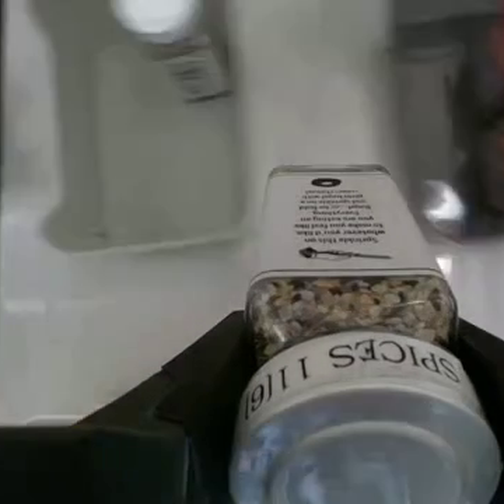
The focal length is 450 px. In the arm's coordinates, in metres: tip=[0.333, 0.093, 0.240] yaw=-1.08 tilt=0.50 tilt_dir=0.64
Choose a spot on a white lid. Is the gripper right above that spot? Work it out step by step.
White lid: pixel (366, 434)
Where the gripper would land: (344, 331)
Gap right in the picture ≈ 0.003 m
Gap up in the picture ≈ -0.015 m
Picture right, in the arm's axes = (cos(yaw), sin(yaw)) = (cos(-1.08), sin(-1.08)) = (0.471, -0.882)
Picture up, in the arm's axes = (-sin(yaw), cos(yaw)) = (0.882, 0.471)
Move = gap right * picture right + gap up * picture up = 0.003 * (0.471, -0.882) + (-0.015) * (0.882, 0.471) = (-0.012, -0.010) m
Goal = tip + move = (0.333, 0.093) + (-0.012, -0.010) = (0.321, 0.083) m
Length of the move = sqrt((-0.012)^2 + (-0.010)^2) = 0.016 m
Lined up (within 0.02 m)? 0.016 < 0.02, so yes
